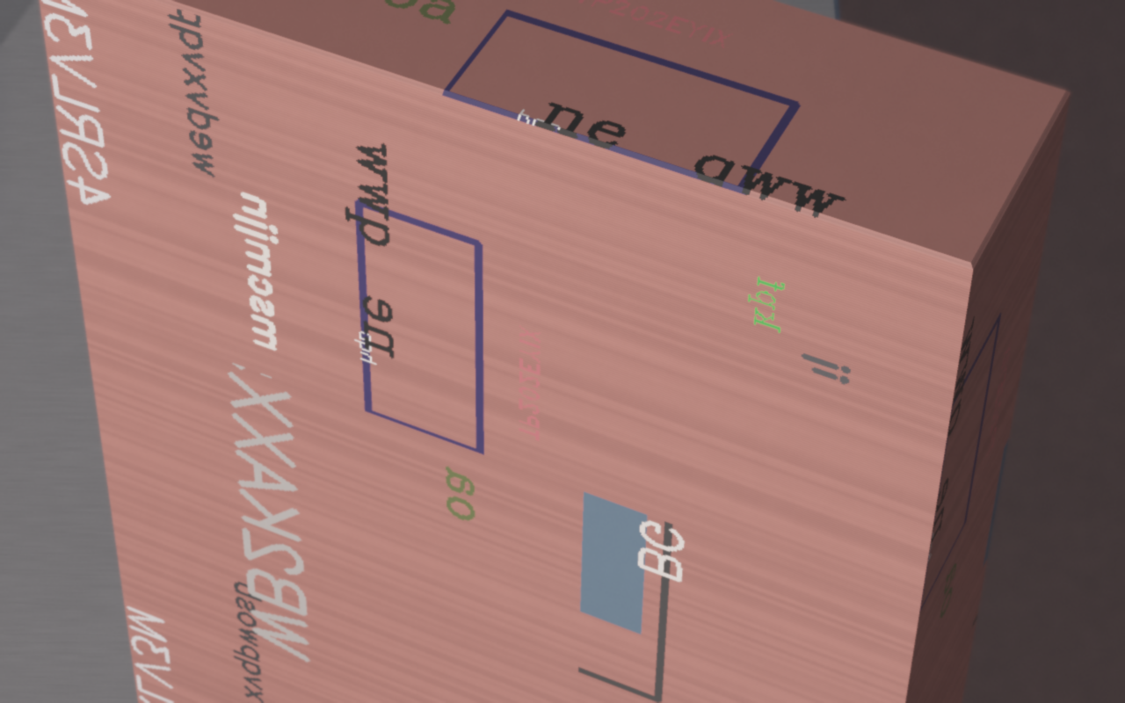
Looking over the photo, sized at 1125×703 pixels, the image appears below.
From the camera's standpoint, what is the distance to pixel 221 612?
71.9 cm

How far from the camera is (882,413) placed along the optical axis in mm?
571

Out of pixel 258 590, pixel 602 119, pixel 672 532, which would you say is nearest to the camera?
pixel 602 119

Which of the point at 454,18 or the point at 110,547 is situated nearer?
the point at 454,18

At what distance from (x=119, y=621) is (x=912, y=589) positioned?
0.31 m

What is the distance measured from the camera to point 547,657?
0.67 meters

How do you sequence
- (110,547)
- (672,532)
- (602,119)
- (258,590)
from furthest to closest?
1. (110,547)
2. (258,590)
3. (672,532)
4. (602,119)

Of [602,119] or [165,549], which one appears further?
[165,549]

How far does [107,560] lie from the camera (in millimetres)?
860

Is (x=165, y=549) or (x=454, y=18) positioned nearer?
(x=454, y=18)

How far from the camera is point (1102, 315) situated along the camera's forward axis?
6.543ft

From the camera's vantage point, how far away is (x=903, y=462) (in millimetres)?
577

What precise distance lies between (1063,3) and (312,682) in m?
1.60

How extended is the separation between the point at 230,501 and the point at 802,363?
0.559 feet

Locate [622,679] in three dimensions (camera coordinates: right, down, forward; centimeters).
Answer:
(1.3, 7.3, 66.5)

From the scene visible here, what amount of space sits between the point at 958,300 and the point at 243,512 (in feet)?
0.69

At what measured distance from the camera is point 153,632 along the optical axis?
0.74 meters

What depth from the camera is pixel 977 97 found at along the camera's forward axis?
22.33 inches

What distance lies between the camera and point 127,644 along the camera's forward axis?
83.8cm

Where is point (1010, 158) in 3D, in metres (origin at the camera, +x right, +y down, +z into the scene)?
(0.083, -0.036, 0.555)

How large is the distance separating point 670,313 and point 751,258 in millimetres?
27

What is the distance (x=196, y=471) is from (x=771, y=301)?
0.18 meters

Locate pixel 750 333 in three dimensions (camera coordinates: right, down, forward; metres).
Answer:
(0.036, -0.003, 0.572)
